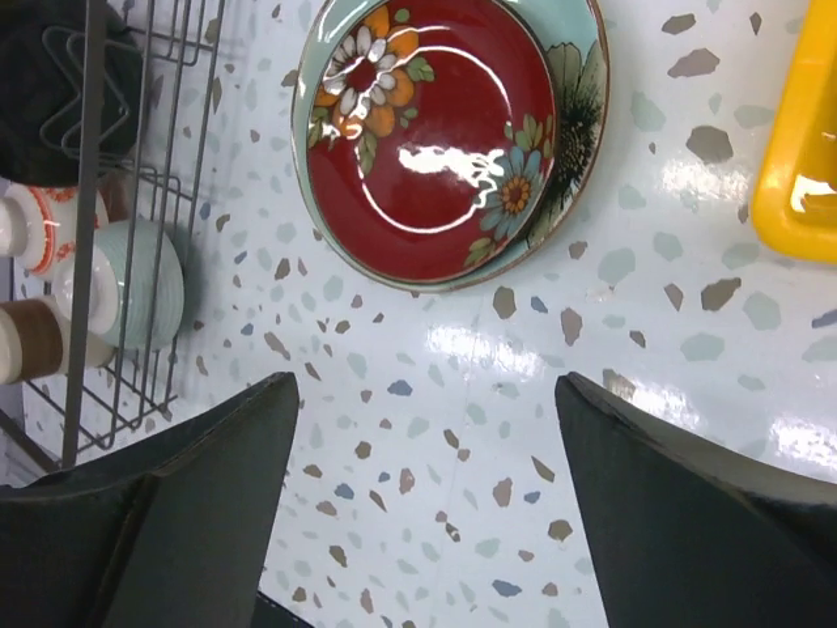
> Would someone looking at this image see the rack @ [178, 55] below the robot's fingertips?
no
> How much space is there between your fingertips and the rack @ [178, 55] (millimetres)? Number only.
388
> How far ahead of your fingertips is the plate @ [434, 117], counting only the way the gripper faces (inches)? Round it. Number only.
8
